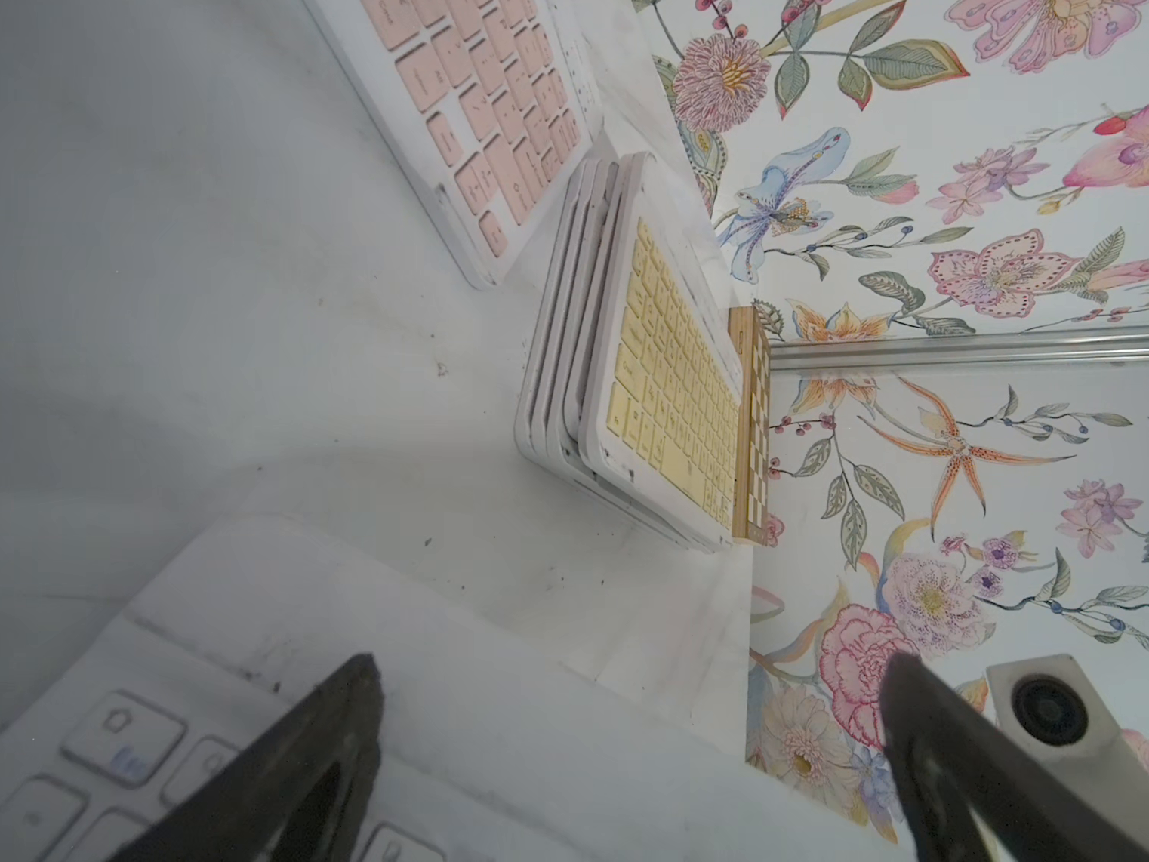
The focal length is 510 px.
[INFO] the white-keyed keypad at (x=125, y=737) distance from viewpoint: 8 centimeters
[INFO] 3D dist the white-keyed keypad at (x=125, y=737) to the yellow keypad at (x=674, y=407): 22 centimeters
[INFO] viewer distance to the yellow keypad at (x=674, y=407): 27 centimeters
